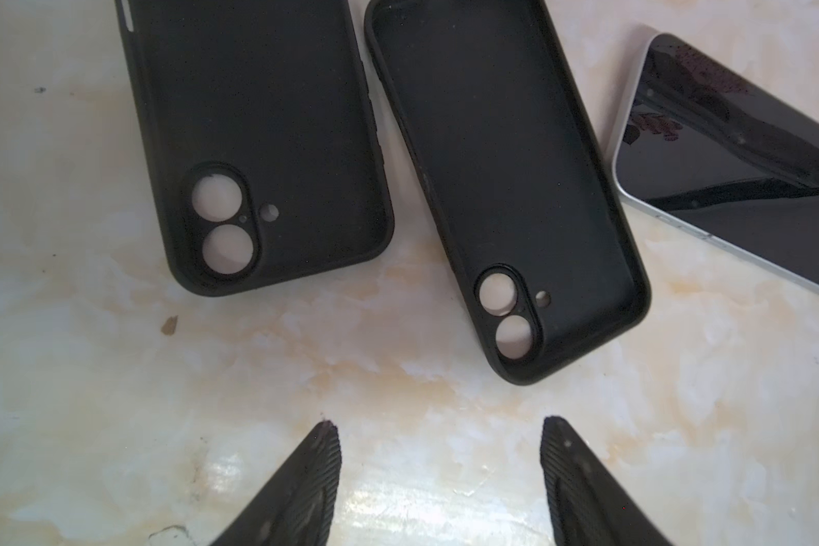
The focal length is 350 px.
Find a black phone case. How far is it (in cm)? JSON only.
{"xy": [464, 45], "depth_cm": 14.0}
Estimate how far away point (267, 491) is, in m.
0.07
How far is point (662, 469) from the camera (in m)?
0.15
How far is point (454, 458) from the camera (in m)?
0.14
